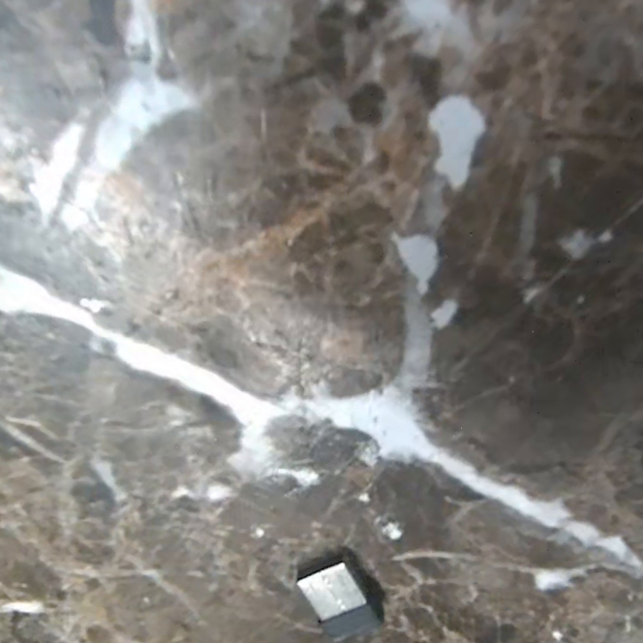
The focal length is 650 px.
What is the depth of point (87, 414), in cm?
12.6
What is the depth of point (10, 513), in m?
0.137
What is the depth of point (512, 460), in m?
0.134
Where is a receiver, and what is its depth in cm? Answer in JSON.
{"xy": [336, 594], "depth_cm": 14.5}
